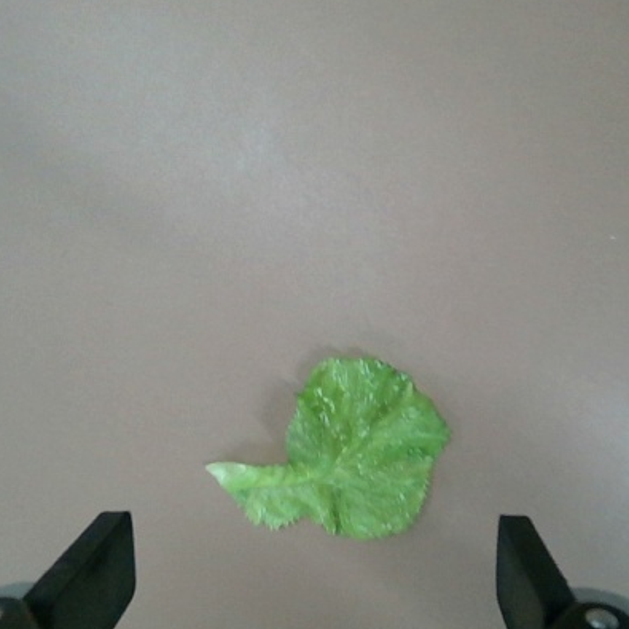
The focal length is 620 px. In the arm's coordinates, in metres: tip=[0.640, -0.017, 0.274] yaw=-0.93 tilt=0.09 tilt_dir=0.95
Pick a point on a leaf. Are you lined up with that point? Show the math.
Leaf: at (365, 443)
Spot straight below the gripper: (350, 404)
Offset right in the image ≈ 0.009 m
Offset up in the image ≈ -0.028 m
Image right, in the arm's axes = (cos(yaw), sin(yaw)) = (cos(-0.93), sin(-0.93)) = (0.598, -0.802)
Image up, in the arm's axes = (-sin(yaw), cos(yaw)) = (0.802, 0.598)
Move = offset right · image right + offset up · image up = 0.009 · (0.598, -0.802) + (-0.028) · (0.802, 0.598) = (-0.017, -0.024) m
New position = tip + move = (0.640, -0.017) + (-0.017, -0.024) = (0.623, -0.041) m
Length of the move = √((-0.017)² + (-0.024)²) = 0.029 m
Lined up (within 0.02 m)? 0.029 ≥ 0.02, so no
